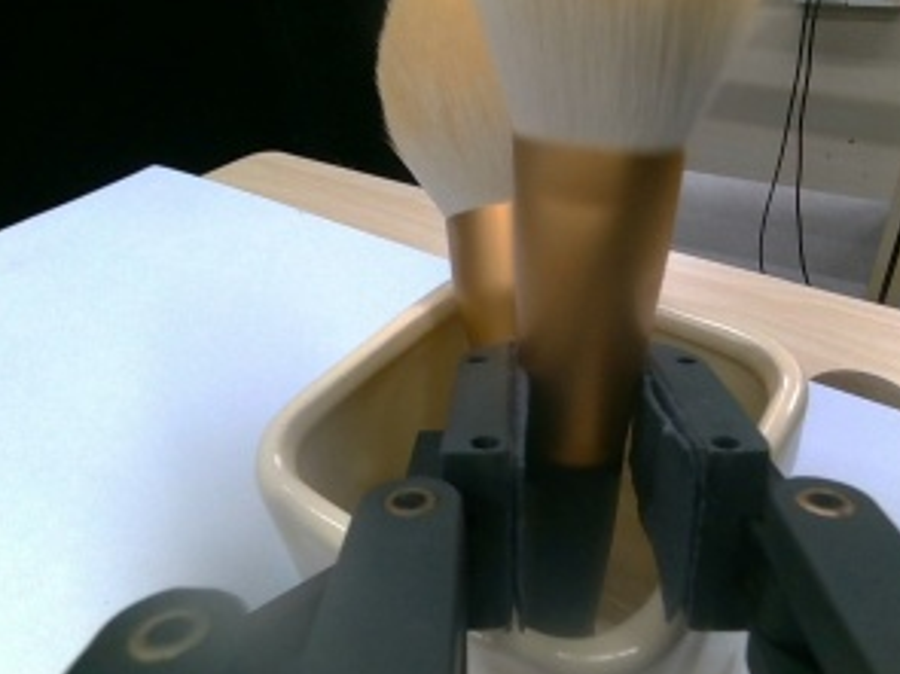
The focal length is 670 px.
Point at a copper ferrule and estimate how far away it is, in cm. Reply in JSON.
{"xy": [596, 196], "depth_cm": 8.1}
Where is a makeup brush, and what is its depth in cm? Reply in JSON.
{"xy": [434, 74], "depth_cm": 12.1}
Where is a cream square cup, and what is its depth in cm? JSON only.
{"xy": [340, 434], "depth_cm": 13.2}
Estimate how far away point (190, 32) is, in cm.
96.8
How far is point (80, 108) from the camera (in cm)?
88.7
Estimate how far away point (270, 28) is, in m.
1.065
